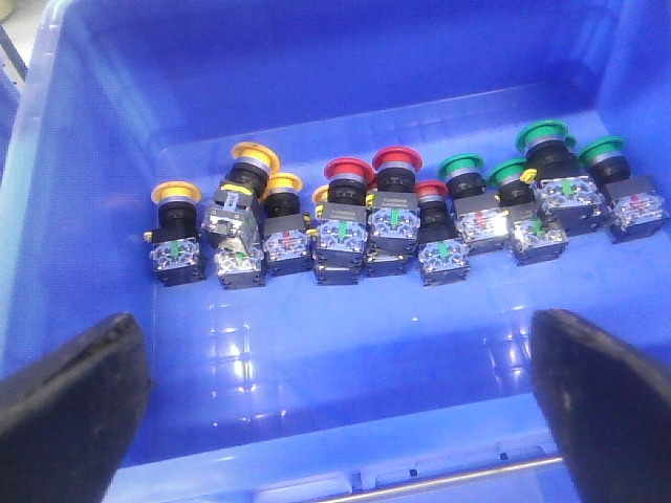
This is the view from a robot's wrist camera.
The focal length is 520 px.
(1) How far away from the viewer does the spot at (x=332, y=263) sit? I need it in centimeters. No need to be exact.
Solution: Looks like 37 centimeters.
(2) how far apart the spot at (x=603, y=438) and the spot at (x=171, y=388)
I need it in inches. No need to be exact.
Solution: Close to 13 inches.
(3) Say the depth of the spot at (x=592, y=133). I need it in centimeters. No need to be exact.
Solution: Close to 44 centimeters.
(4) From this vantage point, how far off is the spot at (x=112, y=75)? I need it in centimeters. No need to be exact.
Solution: I'd say 39 centimeters.
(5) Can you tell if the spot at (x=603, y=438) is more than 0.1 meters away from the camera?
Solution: No.
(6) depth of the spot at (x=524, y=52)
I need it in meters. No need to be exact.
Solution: The depth is 0.44 meters.
